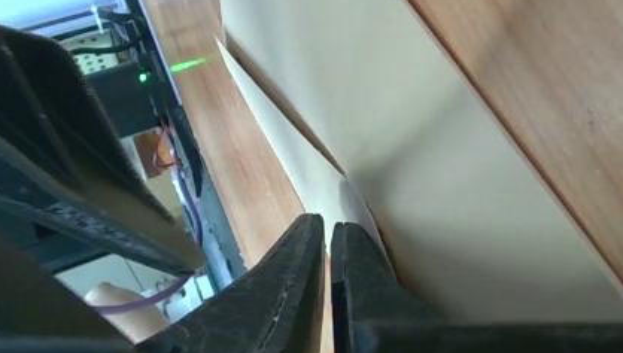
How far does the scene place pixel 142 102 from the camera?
55.3cm

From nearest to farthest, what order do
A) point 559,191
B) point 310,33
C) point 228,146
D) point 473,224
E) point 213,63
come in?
point 559,191 → point 473,224 → point 310,33 → point 213,63 → point 228,146

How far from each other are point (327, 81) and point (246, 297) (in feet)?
0.189

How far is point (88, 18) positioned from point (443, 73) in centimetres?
88.3

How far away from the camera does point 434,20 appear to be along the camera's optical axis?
8.5 cm

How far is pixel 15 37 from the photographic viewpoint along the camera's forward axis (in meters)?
0.178

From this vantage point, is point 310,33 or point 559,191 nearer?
point 559,191

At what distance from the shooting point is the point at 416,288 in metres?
0.130

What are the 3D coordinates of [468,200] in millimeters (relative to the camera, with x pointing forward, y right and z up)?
(94, 23, -3)

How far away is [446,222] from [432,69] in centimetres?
2.7

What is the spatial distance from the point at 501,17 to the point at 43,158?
0.418 feet

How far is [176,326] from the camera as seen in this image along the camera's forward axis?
86mm

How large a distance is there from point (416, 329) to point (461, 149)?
5.9cm

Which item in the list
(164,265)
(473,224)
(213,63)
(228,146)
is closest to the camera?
(473,224)

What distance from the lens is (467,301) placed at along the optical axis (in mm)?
108

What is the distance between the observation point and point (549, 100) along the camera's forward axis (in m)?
0.068

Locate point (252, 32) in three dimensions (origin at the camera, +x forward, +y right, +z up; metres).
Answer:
(0.189, -0.017, 0.043)

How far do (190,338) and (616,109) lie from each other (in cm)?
5.6

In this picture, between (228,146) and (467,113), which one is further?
(228,146)

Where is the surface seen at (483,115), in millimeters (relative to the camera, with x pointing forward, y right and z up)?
(81, 22, 8)

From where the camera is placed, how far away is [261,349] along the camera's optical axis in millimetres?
77

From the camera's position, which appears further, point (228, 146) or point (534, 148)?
point (228, 146)

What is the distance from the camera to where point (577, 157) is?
66 millimetres
